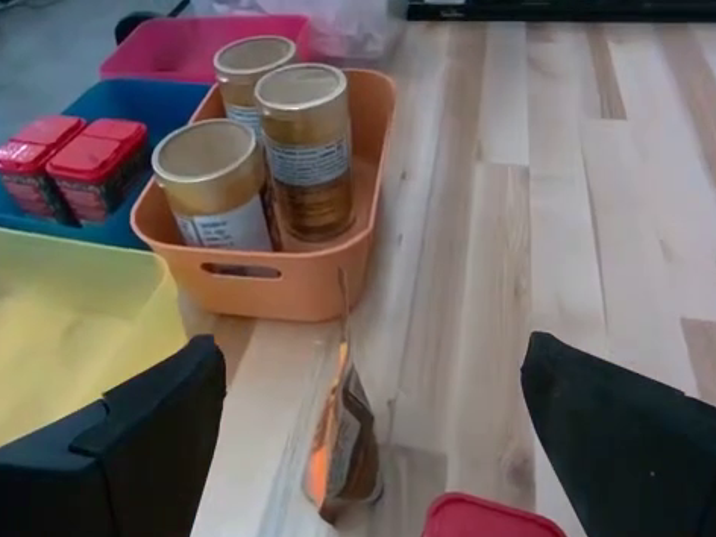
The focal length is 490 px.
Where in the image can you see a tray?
(126, 225)

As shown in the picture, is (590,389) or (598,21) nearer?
(590,389)

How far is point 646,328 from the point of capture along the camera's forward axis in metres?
0.315

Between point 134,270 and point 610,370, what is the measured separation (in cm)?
27.4

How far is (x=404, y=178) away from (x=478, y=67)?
0.213 metres

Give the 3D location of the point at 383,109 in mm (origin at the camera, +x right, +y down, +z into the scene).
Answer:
(19, -126, 393)

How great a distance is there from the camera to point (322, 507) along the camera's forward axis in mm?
198

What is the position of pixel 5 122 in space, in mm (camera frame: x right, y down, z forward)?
(-1658, -689, 2196)

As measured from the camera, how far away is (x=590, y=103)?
490 millimetres

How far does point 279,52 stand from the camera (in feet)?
1.127

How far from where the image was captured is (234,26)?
20.59 inches

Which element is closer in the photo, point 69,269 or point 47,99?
point 69,269

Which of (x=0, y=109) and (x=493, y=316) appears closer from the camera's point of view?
(x=493, y=316)

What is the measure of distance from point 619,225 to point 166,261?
32.3 centimetres

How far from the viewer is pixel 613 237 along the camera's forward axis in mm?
369

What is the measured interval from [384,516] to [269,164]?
0.791 ft

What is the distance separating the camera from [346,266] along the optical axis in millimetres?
279

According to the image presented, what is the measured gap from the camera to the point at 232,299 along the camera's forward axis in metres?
0.309
